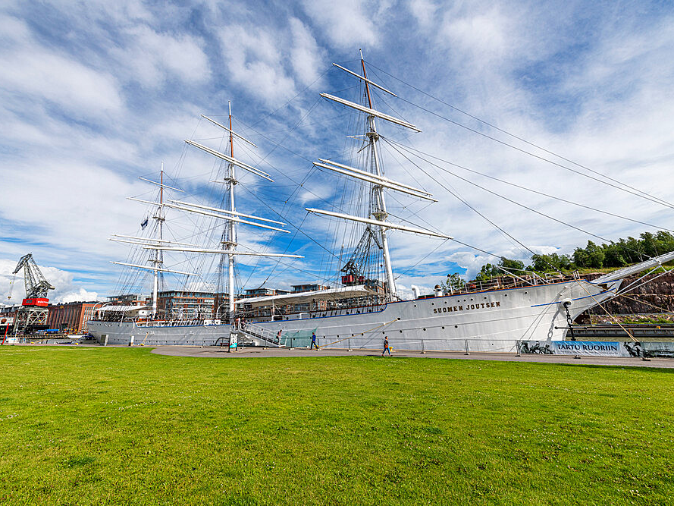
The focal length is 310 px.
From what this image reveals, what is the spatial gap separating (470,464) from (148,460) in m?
4.27

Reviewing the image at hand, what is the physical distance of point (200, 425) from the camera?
18.1 feet

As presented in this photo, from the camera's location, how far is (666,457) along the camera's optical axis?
172 inches

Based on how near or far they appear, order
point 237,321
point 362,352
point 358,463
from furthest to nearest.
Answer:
point 237,321 → point 362,352 → point 358,463

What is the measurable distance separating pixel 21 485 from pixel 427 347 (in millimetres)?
25408

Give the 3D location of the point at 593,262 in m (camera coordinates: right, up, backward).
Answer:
(63.70, -2.48, -81.13)

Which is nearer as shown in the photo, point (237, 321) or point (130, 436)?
point (130, 436)

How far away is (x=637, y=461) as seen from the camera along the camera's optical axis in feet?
14.0

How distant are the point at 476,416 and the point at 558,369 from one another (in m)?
8.86

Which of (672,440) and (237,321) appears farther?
(237,321)

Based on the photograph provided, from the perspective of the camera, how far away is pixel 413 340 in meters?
25.8

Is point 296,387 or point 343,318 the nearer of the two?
point 296,387

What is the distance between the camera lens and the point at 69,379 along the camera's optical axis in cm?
992

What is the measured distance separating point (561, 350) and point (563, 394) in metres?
12.9

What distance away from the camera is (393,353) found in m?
19.9

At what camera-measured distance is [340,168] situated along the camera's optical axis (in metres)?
32.9

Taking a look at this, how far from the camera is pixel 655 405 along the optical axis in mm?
7035

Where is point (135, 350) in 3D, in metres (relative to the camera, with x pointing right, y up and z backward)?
(-17.23, -8.32, -25.44)

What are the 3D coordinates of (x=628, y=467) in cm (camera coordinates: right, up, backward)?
(364, -270, -409)

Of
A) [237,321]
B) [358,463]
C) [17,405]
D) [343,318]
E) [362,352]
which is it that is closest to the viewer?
[358,463]

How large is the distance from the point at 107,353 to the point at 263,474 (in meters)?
24.0

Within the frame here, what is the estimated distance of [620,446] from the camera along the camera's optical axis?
15.6ft
